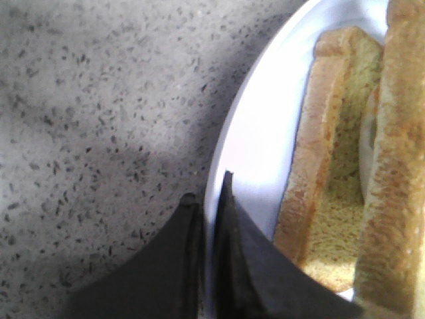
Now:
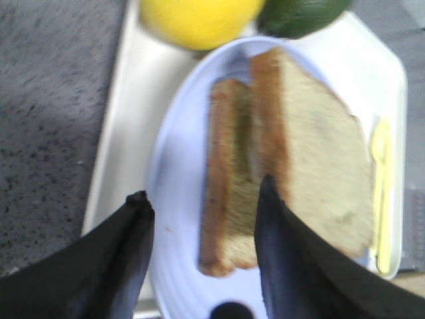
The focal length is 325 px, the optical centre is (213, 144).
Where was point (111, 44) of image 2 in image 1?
out of view
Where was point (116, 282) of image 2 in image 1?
on the gripper
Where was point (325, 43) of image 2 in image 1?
out of view
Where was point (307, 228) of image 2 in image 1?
on the gripper
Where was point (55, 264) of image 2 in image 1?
on the gripper
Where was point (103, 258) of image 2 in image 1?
on the gripper
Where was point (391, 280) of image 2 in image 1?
out of view
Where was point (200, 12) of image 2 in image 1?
out of view
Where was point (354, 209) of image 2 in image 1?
out of view
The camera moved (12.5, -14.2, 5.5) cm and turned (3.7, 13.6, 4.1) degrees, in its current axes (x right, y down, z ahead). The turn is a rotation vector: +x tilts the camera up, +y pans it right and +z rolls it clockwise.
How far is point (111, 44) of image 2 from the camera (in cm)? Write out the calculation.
Same point in image 1: out of view, so can't triangulate
Depth ≈ 18.1 cm
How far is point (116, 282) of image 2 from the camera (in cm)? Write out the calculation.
Same point in image 1: it moves with the camera, so can't triangulate
Depth ≈ 8.3 cm
